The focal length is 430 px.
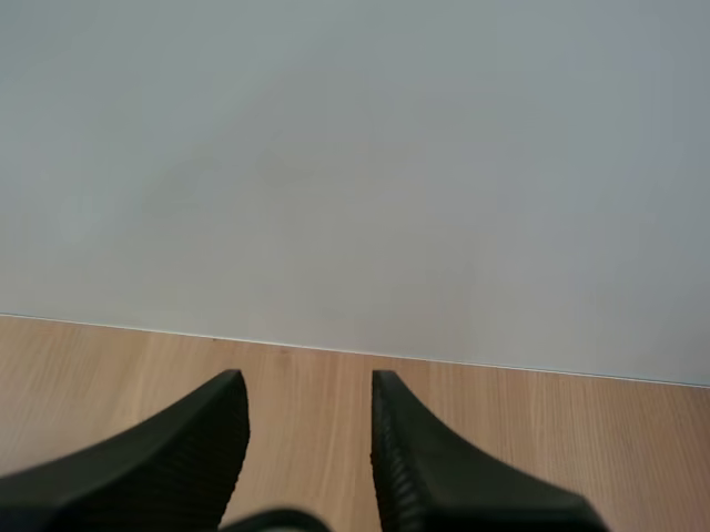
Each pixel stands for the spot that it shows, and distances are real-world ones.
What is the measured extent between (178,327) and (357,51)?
0.33 m

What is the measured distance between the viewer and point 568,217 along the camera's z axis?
19.5 centimetres

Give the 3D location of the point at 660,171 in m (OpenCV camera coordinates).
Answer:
(0.118, -0.039, 0.165)

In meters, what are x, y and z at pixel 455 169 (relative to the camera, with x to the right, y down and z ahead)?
(0.041, -0.042, 0.179)

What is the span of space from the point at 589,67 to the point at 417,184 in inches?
3.05

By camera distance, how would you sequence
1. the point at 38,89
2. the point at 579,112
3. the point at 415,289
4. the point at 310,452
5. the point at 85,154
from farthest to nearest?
1. the point at 310,452
2. the point at 415,289
3. the point at 85,154
4. the point at 38,89
5. the point at 579,112

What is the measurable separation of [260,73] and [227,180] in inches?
2.60

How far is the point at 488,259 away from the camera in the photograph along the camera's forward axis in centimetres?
23.3

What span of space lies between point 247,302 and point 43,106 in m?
0.18

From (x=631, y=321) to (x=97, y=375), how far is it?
438 millimetres

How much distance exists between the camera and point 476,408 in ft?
1.17

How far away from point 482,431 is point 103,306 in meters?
0.34

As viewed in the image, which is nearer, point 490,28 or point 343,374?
point 490,28

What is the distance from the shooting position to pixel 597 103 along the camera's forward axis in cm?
14.4

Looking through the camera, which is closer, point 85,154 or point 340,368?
point 85,154

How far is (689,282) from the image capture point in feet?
0.74

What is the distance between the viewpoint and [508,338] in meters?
0.32

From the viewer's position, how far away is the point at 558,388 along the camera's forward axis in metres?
0.36

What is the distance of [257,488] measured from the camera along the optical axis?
33.3cm

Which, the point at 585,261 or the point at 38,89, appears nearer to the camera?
the point at 38,89

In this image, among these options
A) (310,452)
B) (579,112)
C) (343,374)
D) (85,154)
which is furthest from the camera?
(343,374)

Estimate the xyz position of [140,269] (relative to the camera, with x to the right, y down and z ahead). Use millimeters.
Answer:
(-154, 0, 302)

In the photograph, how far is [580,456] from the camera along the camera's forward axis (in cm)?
33.1
